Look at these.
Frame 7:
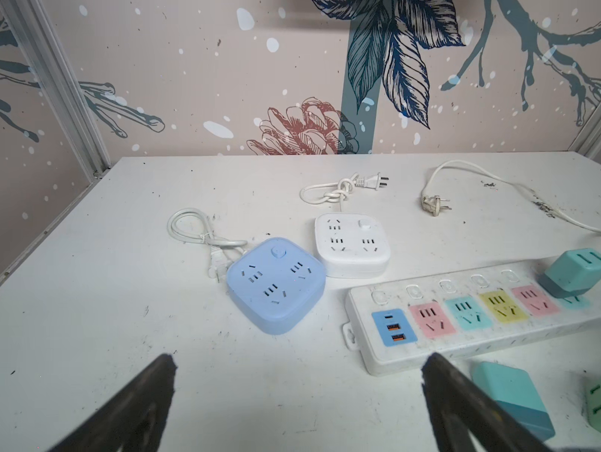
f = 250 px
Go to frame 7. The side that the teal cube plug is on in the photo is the right.
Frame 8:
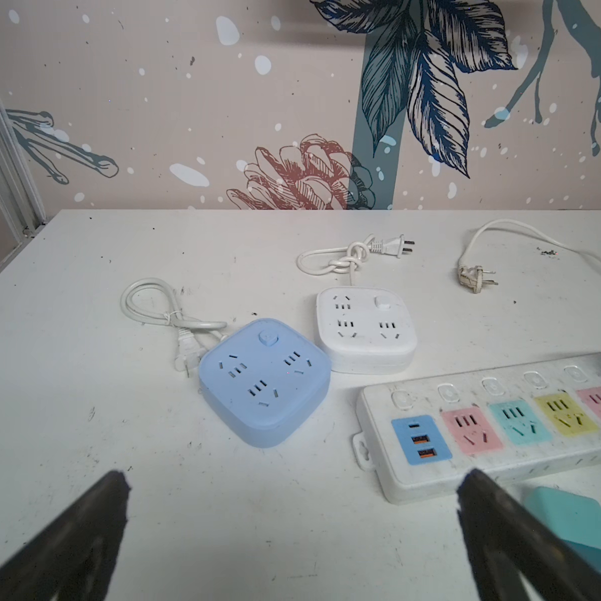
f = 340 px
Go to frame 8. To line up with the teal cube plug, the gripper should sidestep right.
